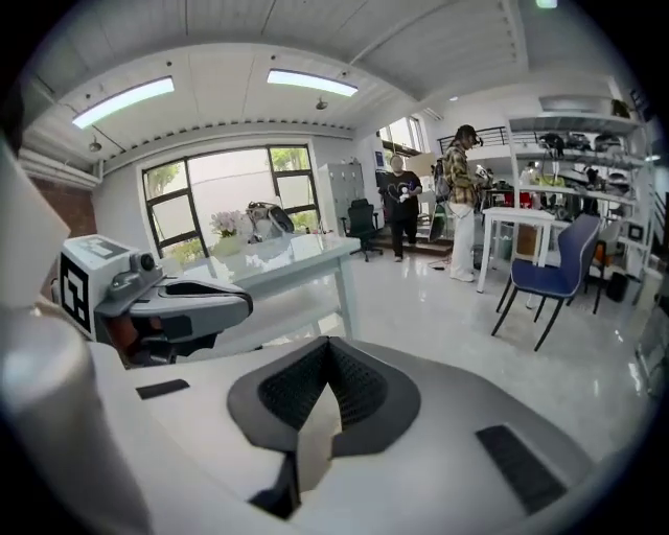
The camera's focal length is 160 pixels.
Query: In three-dimensional space, how far apart are pixel (202, 228) and pixel (283, 193), in feet?
Result: 6.1
Query: Where along the depth axis is pixel (284, 256), counting from the camera, in feet?
Result: 1.4
Query: For the log: distance between pixel (284, 256) and pixel (314, 199), in feet?
Result: 11.8
Query: Estimate the camera's range to pixel (283, 193). Give it in feet.
Result: 10.8
